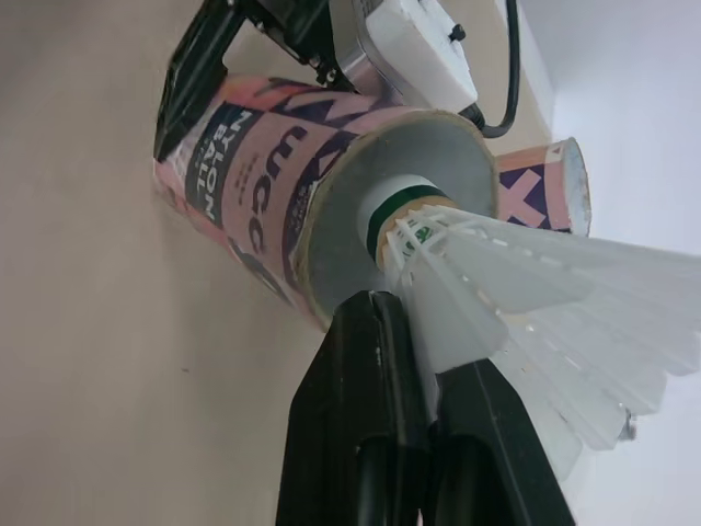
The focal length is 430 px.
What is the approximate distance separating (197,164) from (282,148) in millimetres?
50

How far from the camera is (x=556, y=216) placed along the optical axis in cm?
25.2

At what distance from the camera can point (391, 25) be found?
122mm

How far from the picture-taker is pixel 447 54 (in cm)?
13.7

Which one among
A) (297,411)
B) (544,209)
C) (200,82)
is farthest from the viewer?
(544,209)

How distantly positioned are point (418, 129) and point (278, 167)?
39 mm

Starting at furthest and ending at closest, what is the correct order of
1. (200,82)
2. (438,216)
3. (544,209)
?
(544,209), (200,82), (438,216)

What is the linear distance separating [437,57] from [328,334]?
0.100m

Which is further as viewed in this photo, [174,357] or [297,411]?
[174,357]

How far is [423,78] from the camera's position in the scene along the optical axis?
5.34 inches

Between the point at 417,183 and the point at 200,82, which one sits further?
the point at 200,82

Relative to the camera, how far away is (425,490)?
0.199 feet

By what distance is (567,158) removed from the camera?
0.835 ft

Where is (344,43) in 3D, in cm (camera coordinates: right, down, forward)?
(-0.3, -6.8, 13.1)

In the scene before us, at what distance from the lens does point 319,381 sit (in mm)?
66

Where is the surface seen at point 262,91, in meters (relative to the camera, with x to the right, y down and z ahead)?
(-0.032, -0.061, 0.150)

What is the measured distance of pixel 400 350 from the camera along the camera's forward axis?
2.65 inches

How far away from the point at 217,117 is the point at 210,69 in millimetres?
22

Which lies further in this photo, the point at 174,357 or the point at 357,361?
the point at 174,357

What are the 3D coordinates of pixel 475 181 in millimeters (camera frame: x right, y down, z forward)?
(35, -24, 122)

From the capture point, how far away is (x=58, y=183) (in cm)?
17.8

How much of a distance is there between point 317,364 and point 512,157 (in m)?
0.248
